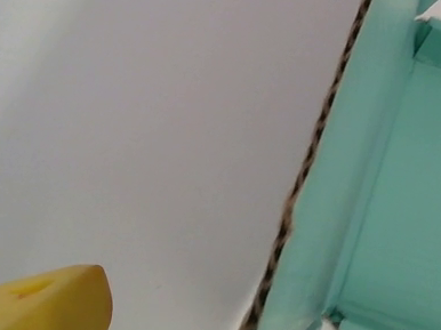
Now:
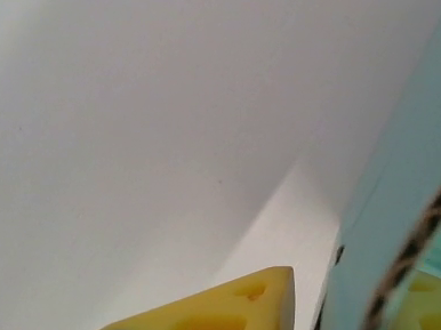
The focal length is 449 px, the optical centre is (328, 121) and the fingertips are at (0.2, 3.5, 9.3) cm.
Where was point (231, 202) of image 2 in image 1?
[180, 292]
